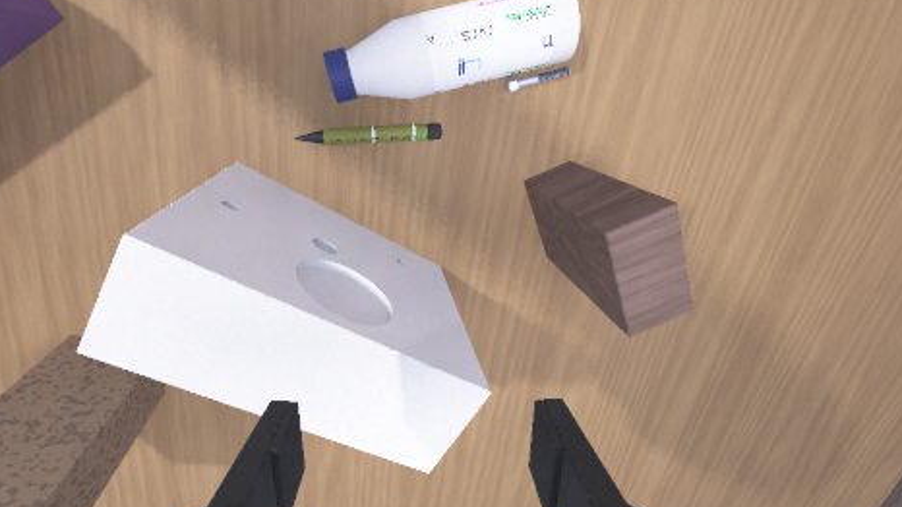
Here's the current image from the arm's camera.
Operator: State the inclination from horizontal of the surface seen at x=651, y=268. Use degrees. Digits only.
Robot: 0
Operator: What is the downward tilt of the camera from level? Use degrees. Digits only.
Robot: 65
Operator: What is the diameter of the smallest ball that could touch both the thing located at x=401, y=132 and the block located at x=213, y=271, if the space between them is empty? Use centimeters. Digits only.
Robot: 3
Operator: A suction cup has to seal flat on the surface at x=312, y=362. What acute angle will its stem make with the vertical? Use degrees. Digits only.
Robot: 0
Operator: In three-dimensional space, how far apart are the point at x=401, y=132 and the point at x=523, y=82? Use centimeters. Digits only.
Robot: 9
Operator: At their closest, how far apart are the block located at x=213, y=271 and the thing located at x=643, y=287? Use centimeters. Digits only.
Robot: 8
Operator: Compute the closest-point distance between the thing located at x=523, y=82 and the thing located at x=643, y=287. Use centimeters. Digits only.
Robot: 6
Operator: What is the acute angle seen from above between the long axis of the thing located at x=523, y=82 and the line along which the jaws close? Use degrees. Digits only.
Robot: 13
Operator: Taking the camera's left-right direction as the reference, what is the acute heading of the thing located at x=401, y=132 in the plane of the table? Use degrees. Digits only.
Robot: 0
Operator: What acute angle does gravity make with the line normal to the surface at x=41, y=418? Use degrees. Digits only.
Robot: 90
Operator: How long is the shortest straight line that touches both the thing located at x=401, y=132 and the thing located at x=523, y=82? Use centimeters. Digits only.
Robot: 5
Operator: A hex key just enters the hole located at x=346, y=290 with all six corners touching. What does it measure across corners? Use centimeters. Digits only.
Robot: 5
